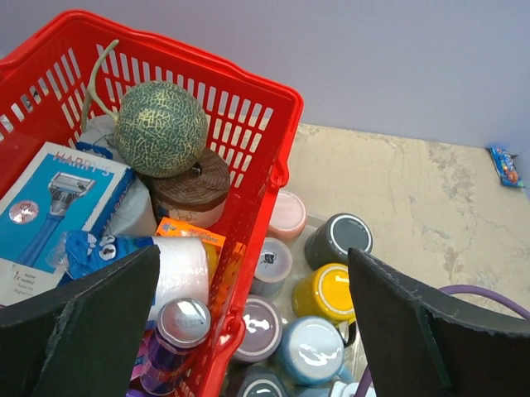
Pretend the robot grabs the yellow mug and brings it to the handle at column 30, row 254. Does the gripper carry it left or right in the frame?

Left.

fingertips past the yellow mug after moving the gripper 0.2 meters forward? Return a boolean.

True

i'm wondering: would 0.058 meters forward take the fingertips past the handle? Return a boolean.

False

